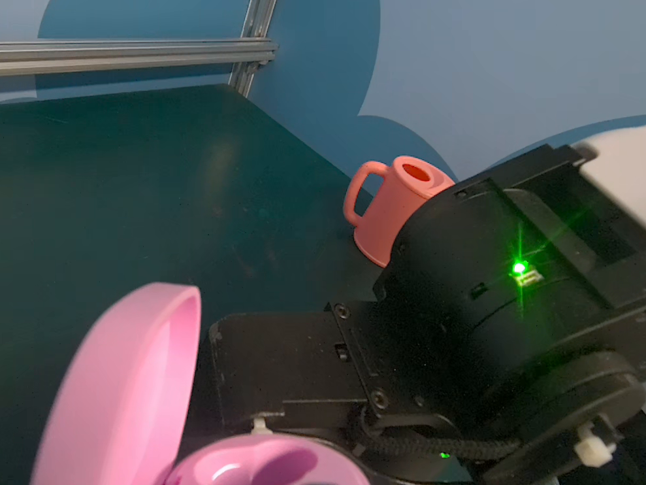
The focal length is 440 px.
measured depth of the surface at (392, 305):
7.2 in
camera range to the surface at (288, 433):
5.5 in
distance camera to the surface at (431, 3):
25.6 in
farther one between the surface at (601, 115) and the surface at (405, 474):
the surface at (601, 115)
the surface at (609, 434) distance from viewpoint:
5.3 in
